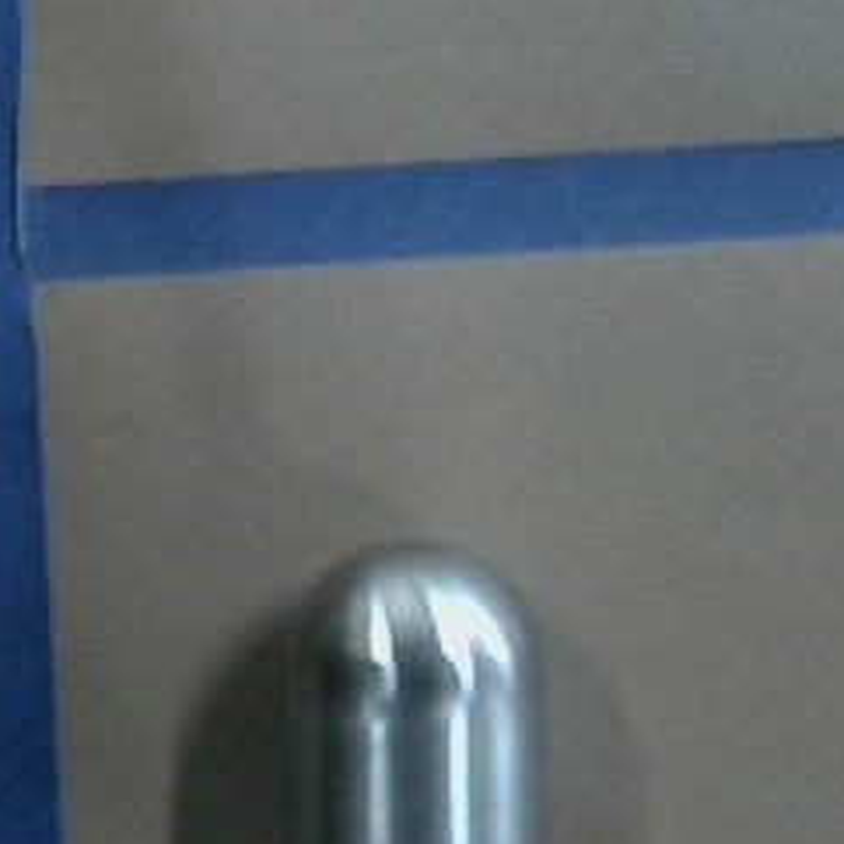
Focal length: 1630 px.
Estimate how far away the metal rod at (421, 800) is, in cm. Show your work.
Physical span ≈ 2.2 cm
Opposite edges: (302, 800), (537, 800)
Apparent span = 537 - 302 = 235 px
Depth = focal length * physical span / apparent span = 1630 * 2.2 / 235 = 15.3 cm
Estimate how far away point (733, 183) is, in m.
0.168
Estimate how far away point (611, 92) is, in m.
0.168
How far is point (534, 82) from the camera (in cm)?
16.9
